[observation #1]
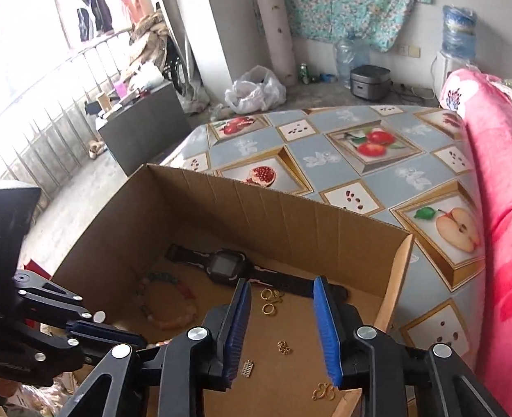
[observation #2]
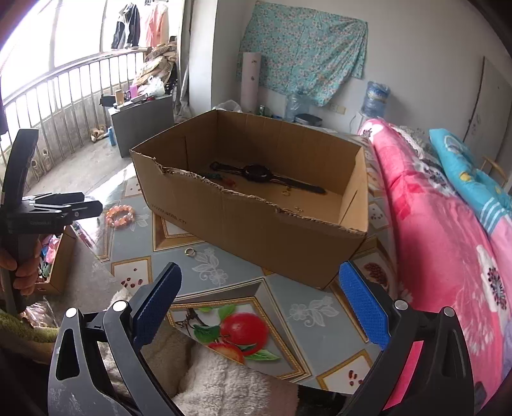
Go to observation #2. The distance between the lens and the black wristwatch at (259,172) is 367 mm.
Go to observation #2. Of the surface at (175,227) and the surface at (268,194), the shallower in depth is the surface at (175,227).
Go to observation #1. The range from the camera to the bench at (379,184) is 319 mm.
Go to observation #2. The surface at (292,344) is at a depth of 172 mm.
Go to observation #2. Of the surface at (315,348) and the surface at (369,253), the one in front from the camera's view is the surface at (315,348).
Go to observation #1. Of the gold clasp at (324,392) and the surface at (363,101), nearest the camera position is the gold clasp at (324,392).
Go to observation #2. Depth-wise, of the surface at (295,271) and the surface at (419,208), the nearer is the surface at (295,271).
